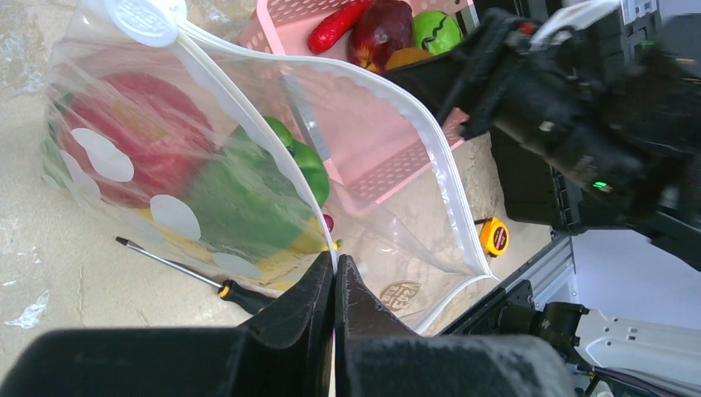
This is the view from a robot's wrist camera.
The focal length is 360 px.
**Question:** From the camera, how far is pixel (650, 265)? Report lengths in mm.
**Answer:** 681 mm.

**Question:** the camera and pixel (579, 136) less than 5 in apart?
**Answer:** No.

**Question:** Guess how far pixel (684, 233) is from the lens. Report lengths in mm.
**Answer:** 226 mm.

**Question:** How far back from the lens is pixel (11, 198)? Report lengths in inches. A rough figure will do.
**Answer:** 10 in.

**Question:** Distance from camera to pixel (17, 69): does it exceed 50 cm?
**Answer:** No.

